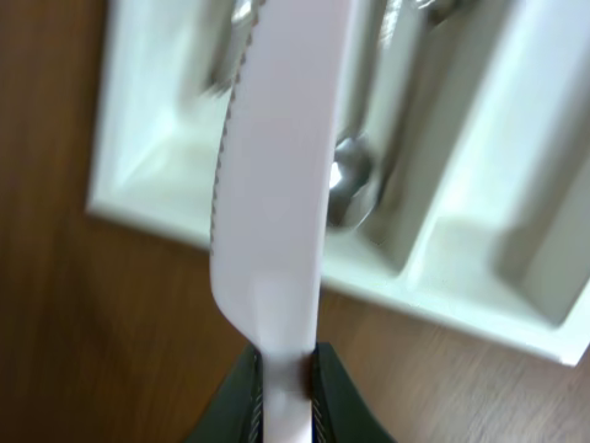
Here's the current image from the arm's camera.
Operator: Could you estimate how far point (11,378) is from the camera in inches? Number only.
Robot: 16.5
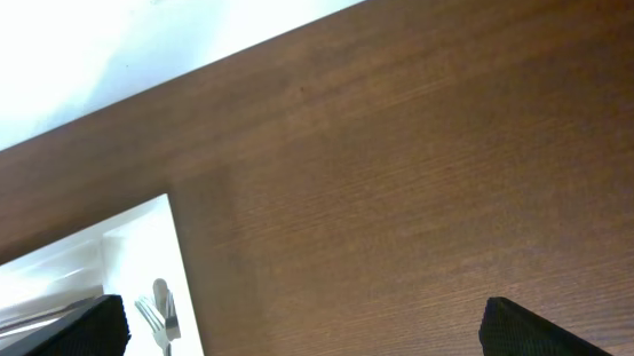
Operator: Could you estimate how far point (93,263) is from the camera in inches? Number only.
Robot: 16.3
